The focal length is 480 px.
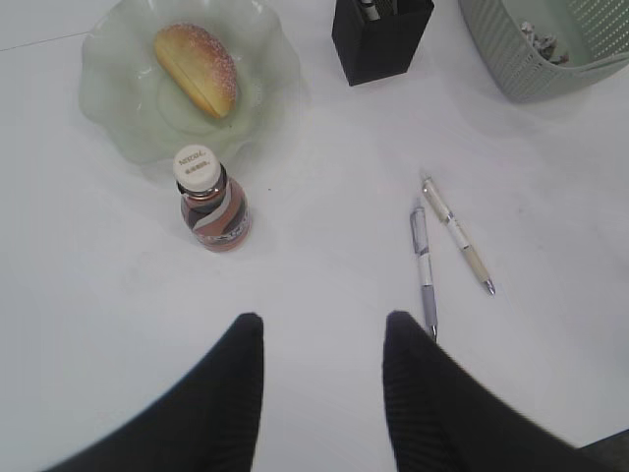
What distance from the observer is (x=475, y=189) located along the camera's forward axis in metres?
0.531

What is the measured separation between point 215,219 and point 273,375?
16.5cm

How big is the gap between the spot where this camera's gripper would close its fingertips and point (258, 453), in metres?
0.374

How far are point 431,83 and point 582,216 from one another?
222 millimetres

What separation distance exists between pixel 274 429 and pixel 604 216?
0.412m

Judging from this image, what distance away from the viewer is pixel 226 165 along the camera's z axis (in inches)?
20.52

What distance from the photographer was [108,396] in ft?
1.474

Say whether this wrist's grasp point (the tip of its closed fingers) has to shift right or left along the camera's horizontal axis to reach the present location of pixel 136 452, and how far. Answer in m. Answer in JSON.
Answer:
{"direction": "left", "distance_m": 0.026}

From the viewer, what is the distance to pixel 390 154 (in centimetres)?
53.7

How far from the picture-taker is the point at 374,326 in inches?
18.96

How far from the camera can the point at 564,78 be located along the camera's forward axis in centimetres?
49.1

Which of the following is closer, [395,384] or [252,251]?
[395,384]

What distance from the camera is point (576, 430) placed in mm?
467

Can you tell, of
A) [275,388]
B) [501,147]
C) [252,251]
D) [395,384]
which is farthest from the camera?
[501,147]

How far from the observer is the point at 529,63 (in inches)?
19.31

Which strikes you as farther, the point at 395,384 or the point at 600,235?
the point at 600,235

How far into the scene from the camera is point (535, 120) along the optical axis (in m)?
0.560

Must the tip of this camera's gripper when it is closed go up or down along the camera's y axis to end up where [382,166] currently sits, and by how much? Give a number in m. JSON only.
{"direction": "up", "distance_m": 0.090}

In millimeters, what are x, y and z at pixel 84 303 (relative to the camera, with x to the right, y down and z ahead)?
(-224, 81, 472)

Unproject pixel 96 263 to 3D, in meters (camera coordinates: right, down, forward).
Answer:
(-0.217, 0.043, 0.483)

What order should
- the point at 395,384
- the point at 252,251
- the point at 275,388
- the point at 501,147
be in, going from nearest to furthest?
1. the point at 395,384
2. the point at 275,388
3. the point at 252,251
4. the point at 501,147

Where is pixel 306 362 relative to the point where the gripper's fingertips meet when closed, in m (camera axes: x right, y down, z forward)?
(-0.011, 0.106, 0.348)

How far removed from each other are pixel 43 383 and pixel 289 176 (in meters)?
0.306

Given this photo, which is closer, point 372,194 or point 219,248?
point 219,248

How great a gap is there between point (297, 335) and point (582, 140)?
0.390 metres

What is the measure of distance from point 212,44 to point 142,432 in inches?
18.70

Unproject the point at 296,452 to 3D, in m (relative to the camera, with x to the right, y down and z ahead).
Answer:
(-0.017, 0.213, 0.445)
